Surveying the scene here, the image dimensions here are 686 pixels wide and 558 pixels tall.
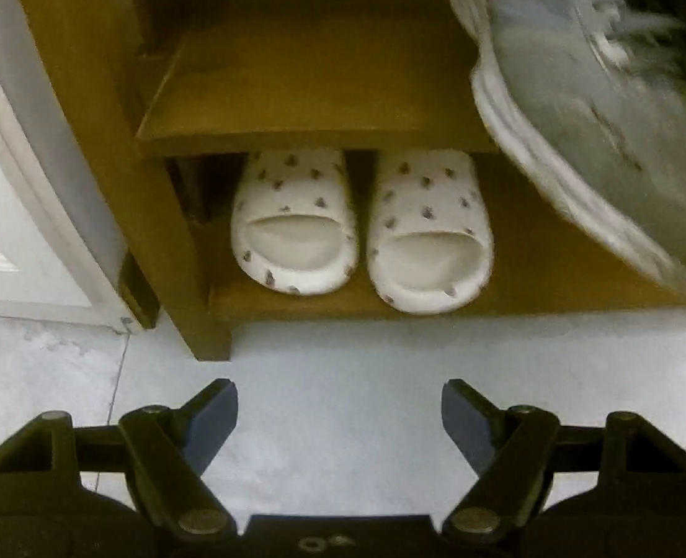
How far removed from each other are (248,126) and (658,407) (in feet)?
1.622

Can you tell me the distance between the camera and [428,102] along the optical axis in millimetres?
229

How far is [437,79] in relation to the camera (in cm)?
24.2

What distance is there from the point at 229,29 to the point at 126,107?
122 mm

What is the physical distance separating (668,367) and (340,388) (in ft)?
1.273

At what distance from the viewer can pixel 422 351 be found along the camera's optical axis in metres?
0.459

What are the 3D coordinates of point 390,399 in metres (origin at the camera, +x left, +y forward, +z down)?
(-0.045, 0.430, 0.114)

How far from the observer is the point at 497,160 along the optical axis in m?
0.480

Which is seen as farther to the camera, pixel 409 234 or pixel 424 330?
pixel 424 330

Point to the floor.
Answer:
(39, 395)

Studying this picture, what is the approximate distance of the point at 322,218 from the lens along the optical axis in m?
0.366

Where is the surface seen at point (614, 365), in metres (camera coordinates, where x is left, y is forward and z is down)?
(-0.301, 0.446, 0.096)

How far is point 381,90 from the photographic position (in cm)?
23.3

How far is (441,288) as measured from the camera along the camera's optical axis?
34.9 centimetres

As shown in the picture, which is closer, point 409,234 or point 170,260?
point 170,260

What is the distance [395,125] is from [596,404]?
14.76 inches

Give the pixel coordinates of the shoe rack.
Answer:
(59, 40)

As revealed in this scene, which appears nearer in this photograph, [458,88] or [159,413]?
[159,413]

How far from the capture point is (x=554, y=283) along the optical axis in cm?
38.8

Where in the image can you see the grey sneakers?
[616,90]
